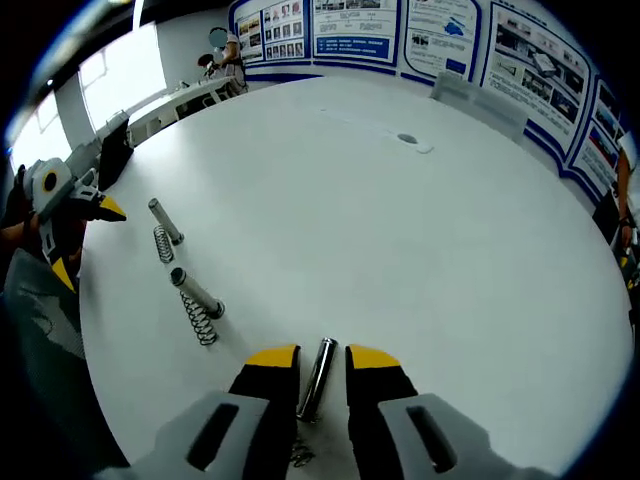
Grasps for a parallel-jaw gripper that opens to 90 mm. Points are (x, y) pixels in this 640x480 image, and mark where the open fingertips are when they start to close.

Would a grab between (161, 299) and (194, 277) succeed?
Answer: No

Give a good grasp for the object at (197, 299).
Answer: [[180, 303], [216, 279]]

